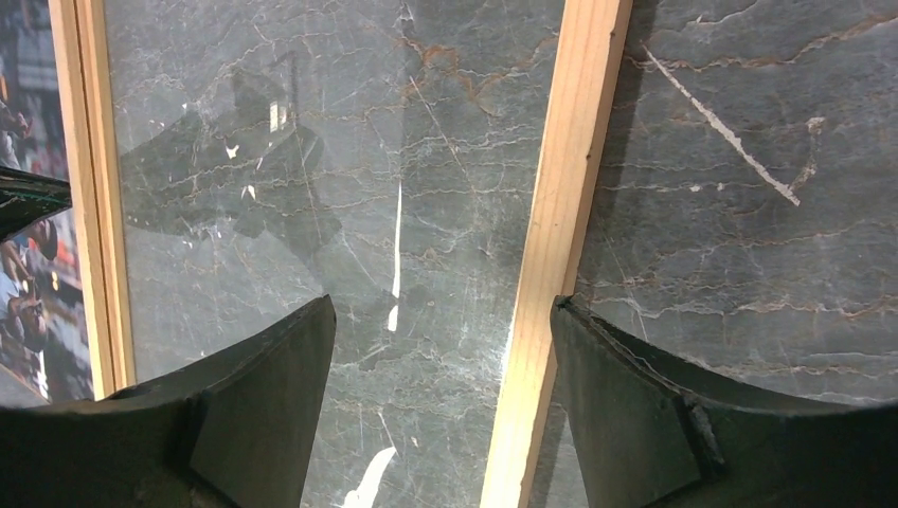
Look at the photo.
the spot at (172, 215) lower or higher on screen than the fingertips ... higher
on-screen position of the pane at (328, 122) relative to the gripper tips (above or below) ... above
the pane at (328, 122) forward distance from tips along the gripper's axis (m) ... 0.103
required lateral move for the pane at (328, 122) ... left
